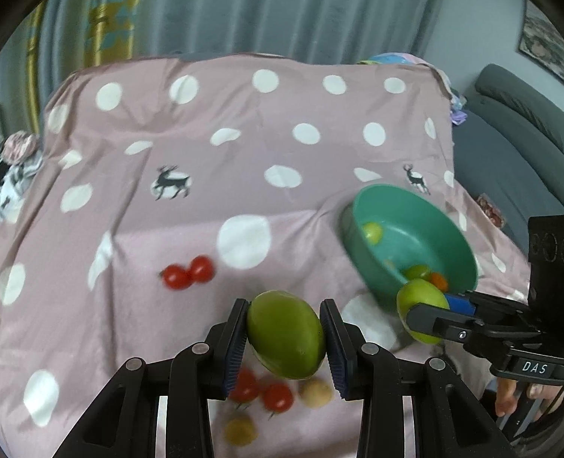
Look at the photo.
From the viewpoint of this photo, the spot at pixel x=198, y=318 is 21.2 cm away.
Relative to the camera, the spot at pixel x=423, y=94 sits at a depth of 52.0 cm.
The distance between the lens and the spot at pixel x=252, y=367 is 18.7 cm.
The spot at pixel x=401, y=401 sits 4.6 cm from the camera.
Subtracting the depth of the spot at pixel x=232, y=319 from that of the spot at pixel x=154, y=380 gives -3.6 cm.
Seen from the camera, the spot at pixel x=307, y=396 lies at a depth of 15.8 cm.
